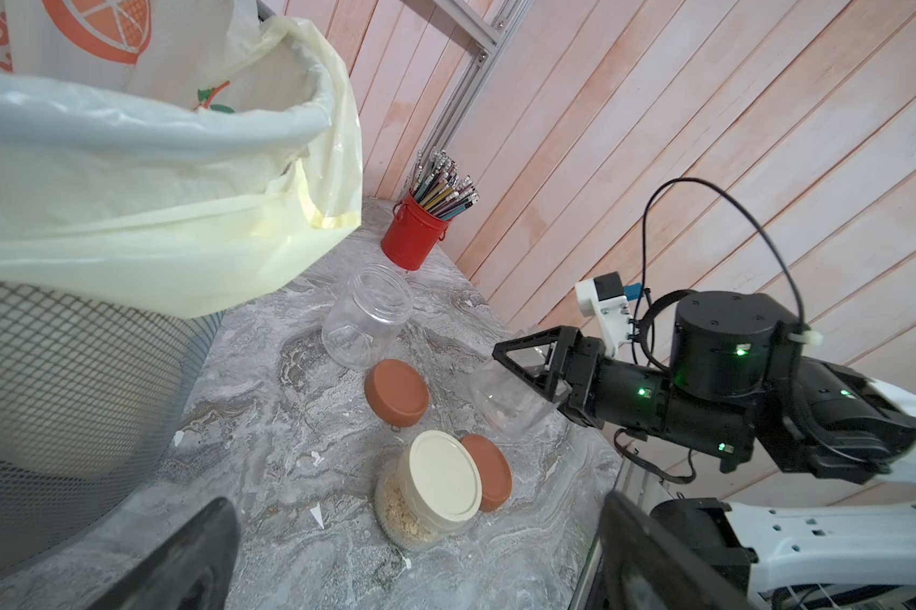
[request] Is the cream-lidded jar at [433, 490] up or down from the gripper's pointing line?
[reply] Down.
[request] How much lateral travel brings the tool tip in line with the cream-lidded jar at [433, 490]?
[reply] Right: 1.1 cm.
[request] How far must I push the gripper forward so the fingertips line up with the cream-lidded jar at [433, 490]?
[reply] 14.3 cm.
